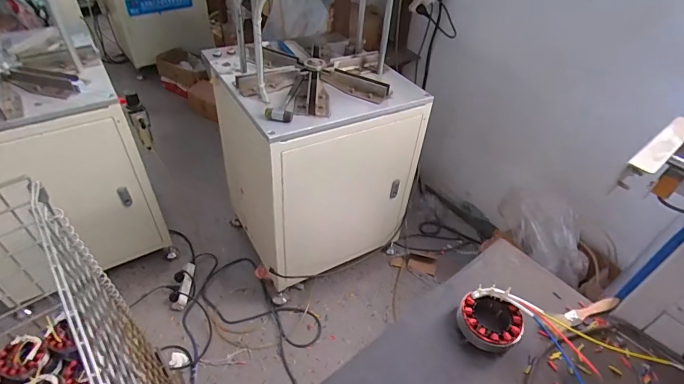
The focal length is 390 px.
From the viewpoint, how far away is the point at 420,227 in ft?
5.824

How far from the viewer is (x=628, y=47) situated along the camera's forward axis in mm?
1103

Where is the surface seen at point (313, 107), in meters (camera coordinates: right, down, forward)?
(-0.076, -0.229, 1.049)

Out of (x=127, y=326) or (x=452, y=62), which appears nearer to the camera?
(x=127, y=326)

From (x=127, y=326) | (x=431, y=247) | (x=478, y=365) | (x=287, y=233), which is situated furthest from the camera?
(x=431, y=247)

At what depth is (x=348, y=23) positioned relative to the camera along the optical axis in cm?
154.8

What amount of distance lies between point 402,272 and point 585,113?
2.781 ft

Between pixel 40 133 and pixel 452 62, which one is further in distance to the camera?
pixel 452 62

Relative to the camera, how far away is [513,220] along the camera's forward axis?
4.528 feet

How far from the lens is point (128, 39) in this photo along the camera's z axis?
2.348 metres

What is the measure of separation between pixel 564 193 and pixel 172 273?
4.858 ft

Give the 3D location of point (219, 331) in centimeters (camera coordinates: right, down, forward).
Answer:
(-42.0, 47.8, 133.1)

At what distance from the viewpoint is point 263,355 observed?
1.310 meters

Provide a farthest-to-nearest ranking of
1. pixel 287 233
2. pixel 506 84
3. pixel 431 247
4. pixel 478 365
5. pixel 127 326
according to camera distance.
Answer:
pixel 431 247 > pixel 506 84 > pixel 287 233 > pixel 127 326 > pixel 478 365

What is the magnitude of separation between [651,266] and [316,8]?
1326mm

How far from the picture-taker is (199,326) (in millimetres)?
1375

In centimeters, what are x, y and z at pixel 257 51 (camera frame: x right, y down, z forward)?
(-22.1, -36.7, 101.3)

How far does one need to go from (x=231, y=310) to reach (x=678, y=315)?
1.261 meters

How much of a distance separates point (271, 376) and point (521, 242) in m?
0.939

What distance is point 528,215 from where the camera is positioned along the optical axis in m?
1.284

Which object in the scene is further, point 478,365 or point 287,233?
point 287,233

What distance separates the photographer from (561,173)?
134.1 cm

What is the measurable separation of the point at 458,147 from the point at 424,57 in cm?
42.7
